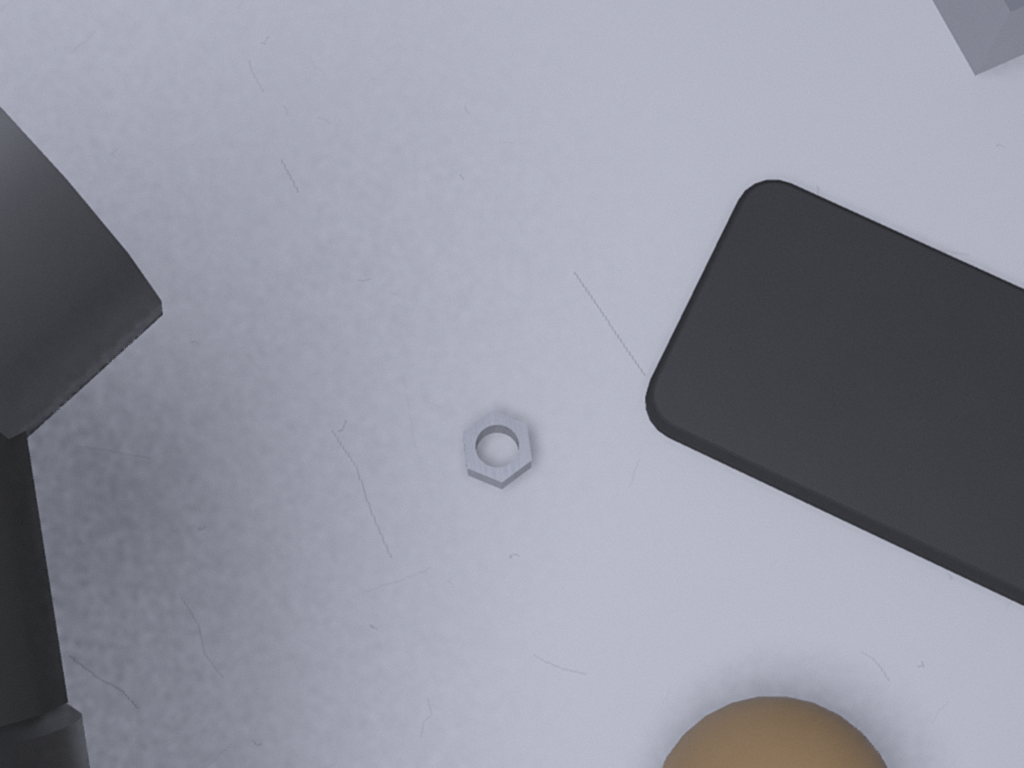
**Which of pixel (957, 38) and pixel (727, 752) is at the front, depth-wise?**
pixel (727, 752)

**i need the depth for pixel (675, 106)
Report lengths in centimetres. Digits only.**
53.0

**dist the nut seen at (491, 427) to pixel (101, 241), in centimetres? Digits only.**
19.7

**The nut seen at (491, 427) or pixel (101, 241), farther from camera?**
nut seen at (491, 427)

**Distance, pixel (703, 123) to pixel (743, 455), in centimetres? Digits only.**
9.2

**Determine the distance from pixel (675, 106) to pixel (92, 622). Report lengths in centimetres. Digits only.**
20.0

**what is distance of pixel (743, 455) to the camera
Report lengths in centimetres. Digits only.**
49.7

